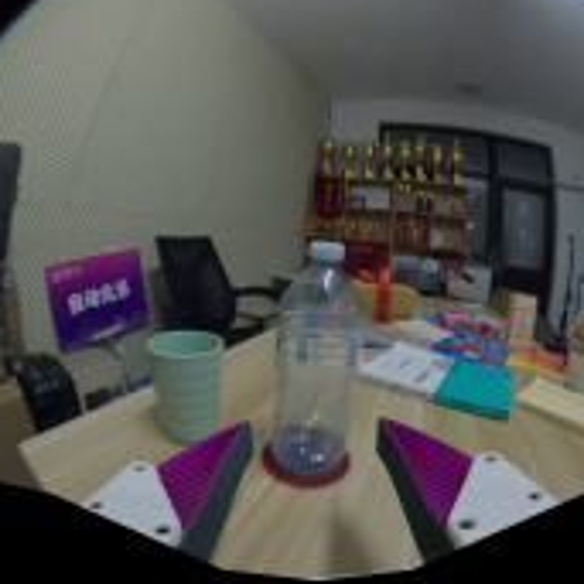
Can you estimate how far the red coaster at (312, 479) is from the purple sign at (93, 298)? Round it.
The Euclidean distance from the purple sign at (93, 298) to the red coaster at (312, 479) measures 5 ft.

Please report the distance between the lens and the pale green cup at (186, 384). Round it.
The distance between the lens and the pale green cup at (186, 384) is 1 ft.

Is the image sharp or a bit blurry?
A bit blurry.

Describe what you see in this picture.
A gripper with purple-lined fingers faces a clear plastic bottle on a red disc, with a green cup, books and papers on a wooden table, and chairs and a shelf of trophies in the room behind.

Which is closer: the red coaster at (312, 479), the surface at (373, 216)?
The red coaster at (312, 479) and the surface at (373, 216) differ in depth, and the closer of them is the red coaster at (312, 479).

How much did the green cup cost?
The photo can't show that.

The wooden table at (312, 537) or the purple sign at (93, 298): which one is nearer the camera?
Of the wooden table at (312, 537) and the purple sign at (93, 298), the lower depth value goes to the wooden table.

